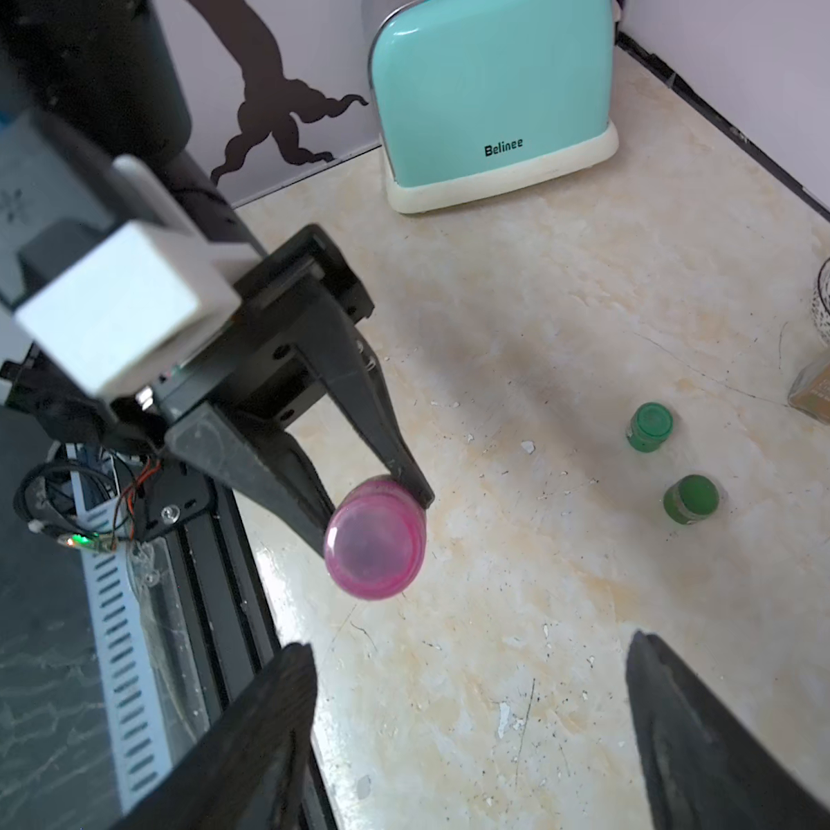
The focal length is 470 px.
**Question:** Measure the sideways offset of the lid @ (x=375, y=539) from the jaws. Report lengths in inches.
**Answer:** Left by 1.3 inches

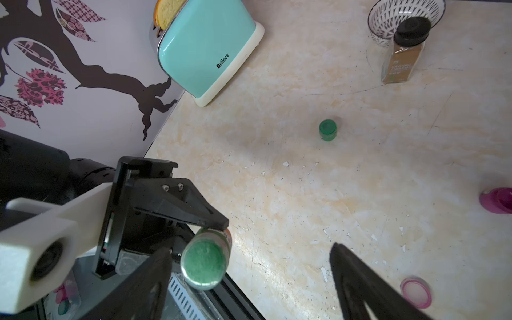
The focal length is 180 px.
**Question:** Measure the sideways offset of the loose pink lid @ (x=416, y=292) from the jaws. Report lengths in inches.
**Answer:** Right by 9.8 inches

